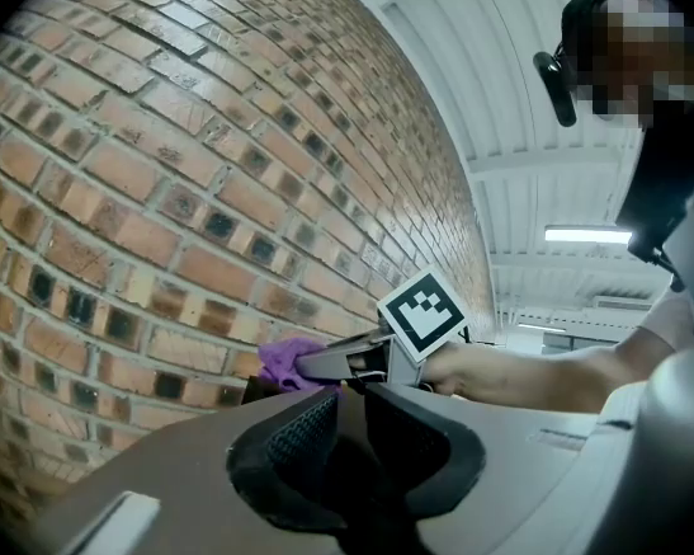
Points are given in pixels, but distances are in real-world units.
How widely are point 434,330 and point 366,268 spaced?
1.060ft

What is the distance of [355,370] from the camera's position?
18.2cm

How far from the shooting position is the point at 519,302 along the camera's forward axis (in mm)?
3149

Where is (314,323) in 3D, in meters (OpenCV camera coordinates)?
(-0.065, 0.090, 0.368)

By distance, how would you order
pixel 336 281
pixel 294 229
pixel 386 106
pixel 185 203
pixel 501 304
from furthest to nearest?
pixel 501 304 > pixel 386 106 > pixel 336 281 > pixel 294 229 > pixel 185 203

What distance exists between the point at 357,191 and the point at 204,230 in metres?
0.331

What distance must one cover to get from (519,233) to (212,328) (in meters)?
3.064

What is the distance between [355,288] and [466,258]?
1104 millimetres

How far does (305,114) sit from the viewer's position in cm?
32.0

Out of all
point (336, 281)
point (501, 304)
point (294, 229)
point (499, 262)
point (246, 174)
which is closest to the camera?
point (246, 174)

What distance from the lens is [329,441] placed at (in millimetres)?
88

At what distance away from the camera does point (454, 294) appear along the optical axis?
157mm

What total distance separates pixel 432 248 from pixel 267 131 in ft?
2.284

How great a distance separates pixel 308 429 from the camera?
0.073 meters

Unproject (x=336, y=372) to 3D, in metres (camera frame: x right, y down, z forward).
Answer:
(-0.011, 0.098, 0.184)

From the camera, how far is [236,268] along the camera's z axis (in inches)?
10.42

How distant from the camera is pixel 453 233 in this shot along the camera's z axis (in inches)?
37.91

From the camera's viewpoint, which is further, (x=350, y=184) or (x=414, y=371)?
(x=350, y=184)

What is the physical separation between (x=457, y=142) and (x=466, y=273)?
37.11 inches

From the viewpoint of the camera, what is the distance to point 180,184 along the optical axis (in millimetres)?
199

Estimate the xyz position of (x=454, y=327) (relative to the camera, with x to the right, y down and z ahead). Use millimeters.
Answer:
(93, 42, 149)

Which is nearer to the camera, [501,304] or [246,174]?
[246,174]

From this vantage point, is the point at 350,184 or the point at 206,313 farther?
the point at 350,184
